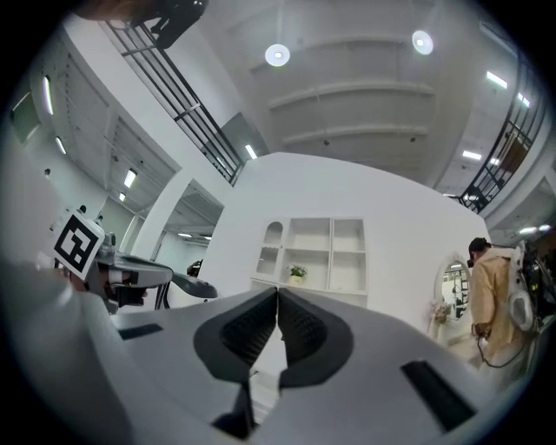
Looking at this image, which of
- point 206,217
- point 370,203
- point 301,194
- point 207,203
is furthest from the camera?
point 206,217

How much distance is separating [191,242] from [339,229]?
5668mm

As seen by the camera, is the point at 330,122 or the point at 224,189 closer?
the point at 224,189

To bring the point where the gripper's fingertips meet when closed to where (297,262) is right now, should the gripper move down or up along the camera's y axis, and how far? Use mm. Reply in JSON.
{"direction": "down", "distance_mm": 342}

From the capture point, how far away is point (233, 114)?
270.2 centimetres

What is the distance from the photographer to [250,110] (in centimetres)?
317.2

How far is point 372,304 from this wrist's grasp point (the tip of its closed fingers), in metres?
1.25

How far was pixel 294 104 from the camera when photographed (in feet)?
11.17

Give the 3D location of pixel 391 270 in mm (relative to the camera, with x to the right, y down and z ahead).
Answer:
(984, 423, 917)

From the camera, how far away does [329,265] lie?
951mm

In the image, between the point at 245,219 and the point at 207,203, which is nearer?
the point at 245,219

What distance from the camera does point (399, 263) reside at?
91.5cm

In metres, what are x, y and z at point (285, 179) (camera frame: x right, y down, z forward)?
(0.080, -0.686, 1.996)

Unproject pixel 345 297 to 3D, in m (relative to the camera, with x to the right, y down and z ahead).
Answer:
(0.560, 0.643, 0.972)

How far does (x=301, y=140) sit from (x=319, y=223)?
4463mm

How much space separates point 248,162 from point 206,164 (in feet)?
3.71

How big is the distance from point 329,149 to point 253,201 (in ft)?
13.40

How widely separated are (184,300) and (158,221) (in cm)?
103.0

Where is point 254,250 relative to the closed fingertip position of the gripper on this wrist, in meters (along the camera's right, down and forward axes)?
(-0.309, 0.282, 1.438)

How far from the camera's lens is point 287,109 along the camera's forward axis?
356.3 cm

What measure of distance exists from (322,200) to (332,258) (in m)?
0.81

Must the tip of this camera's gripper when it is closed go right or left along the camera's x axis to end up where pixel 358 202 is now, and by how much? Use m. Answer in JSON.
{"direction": "right", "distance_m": 0.902}

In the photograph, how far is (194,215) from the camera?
3224mm

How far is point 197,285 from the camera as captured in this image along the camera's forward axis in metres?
1.05

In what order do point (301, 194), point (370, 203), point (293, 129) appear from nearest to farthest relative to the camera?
point (370, 203) < point (301, 194) < point (293, 129)

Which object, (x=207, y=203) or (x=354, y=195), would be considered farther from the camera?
(x=207, y=203)

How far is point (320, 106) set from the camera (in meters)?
3.26
